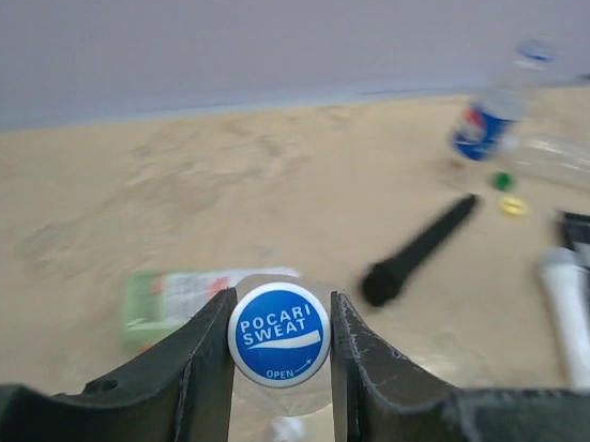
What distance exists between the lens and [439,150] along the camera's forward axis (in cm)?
65.0

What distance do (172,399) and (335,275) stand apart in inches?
17.86

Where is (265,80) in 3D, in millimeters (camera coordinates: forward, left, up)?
(657, 47, 219)

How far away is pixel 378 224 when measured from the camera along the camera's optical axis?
56.3 centimetres

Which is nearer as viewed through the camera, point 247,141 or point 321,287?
point 321,287

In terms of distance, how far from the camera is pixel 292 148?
618 mm

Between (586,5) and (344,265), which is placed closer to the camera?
(344,265)

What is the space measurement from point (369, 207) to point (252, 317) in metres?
0.478

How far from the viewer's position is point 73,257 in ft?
1.613

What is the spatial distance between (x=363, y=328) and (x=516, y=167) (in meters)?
0.651

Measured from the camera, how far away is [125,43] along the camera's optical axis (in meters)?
0.554

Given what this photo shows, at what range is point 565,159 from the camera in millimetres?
639

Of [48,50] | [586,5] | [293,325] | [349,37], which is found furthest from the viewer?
[586,5]

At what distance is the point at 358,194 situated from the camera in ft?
1.925

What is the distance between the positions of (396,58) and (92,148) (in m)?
0.484

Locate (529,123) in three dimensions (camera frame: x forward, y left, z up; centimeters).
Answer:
(71.0, -40.6, 16.9)

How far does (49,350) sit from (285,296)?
0.421 m

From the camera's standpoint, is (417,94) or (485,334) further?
(417,94)

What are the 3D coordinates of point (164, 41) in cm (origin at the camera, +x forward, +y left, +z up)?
(56.5, 17.5, 24.0)

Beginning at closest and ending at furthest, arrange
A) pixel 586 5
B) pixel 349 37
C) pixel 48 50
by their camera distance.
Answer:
pixel 48 50 < pixel 349 37 < pixel 586 5

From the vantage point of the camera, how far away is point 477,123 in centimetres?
52.4

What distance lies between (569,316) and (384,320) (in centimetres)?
22.4

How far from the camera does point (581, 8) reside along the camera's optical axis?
2.208 feet
